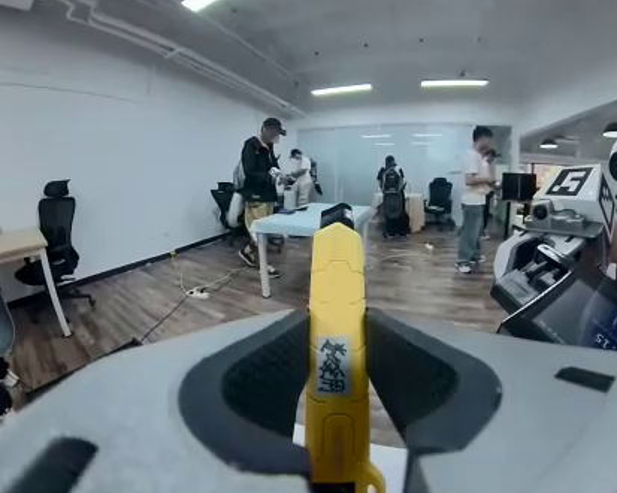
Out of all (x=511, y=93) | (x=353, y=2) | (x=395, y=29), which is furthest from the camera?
(x=511, y=93)

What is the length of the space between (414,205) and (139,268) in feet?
15.072

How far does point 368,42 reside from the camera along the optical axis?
282.5cm

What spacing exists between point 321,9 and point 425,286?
388.3cm

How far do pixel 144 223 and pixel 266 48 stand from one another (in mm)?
3654

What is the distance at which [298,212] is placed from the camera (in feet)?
7.390

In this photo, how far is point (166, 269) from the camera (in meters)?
2.688

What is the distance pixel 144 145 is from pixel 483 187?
4.104m

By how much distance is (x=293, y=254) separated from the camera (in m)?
3.233

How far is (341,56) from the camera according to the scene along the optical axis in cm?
333.1

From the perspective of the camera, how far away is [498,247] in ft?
9.331

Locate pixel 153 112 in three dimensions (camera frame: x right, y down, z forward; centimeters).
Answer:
(-212.5, -165.1, 237.6)

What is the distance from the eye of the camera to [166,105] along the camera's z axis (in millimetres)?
2509

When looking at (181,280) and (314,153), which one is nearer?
(181,280)

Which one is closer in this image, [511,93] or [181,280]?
[181,280]

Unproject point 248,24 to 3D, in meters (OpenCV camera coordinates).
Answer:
(-1.065, -3.401, 2.471)

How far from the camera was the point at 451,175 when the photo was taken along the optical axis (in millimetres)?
4064
